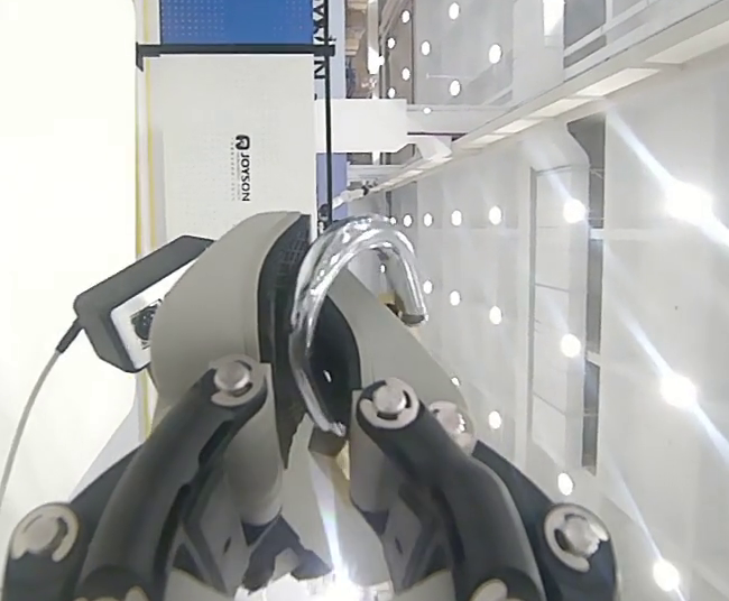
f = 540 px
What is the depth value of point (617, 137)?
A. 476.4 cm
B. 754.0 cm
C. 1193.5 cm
A.
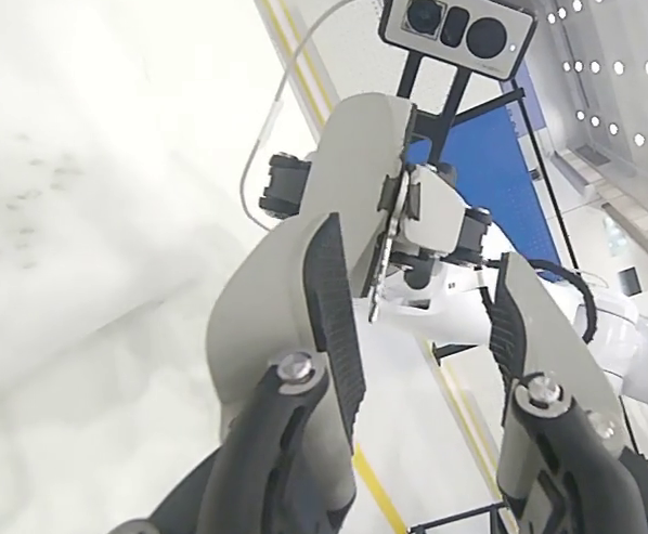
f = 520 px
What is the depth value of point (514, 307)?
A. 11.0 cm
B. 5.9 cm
A.
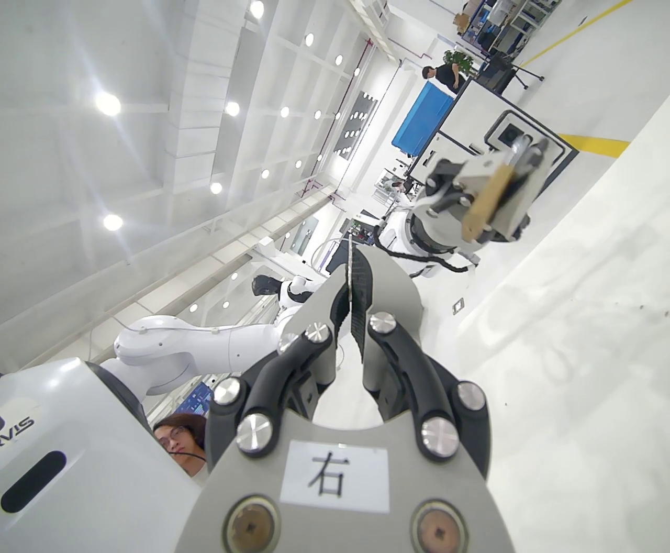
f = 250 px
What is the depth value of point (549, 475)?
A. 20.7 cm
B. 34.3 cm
A.
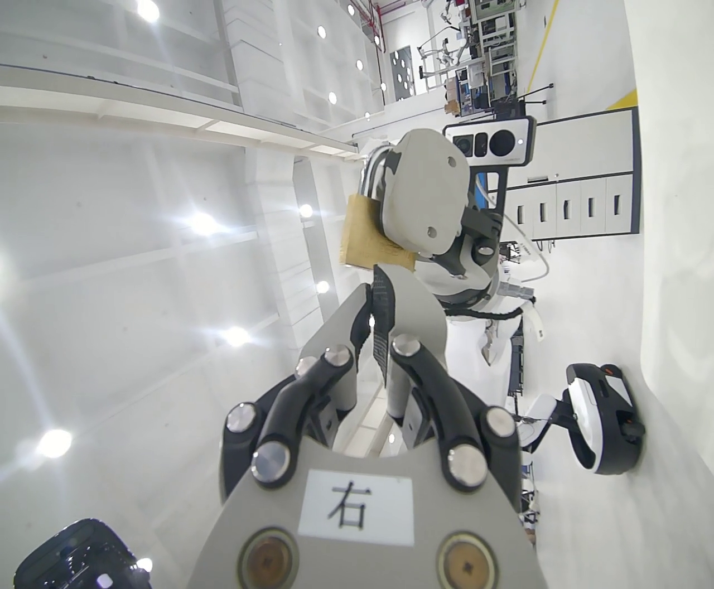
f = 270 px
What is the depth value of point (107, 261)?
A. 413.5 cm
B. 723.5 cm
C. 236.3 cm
C.
